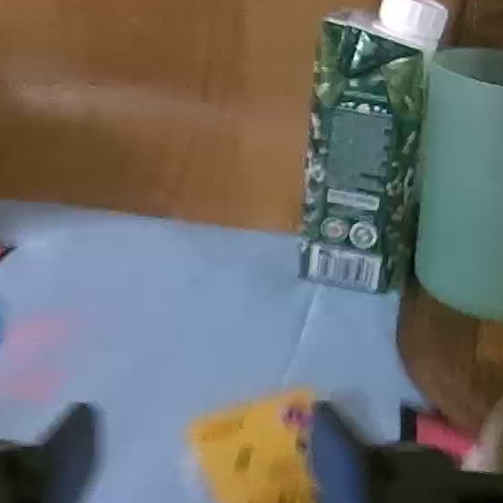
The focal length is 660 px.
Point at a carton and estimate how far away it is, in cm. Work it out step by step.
Position in the image: (362, 153)
Edges: (308, 131), (419, 146)
Size in pixels = sqrt((419 - 308)^2 + (146 - 131)^2) = 112 px
True size ≈ 4.7 cm
Distance from the camera = focal length * true size / size in pixels = 660 * 4.7 / 112 = 27.7 cm
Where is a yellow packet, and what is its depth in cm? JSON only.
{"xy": [268, 489], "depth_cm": 18.2}
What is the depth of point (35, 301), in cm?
27.3
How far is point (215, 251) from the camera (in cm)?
29.8
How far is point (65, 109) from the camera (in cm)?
39.0
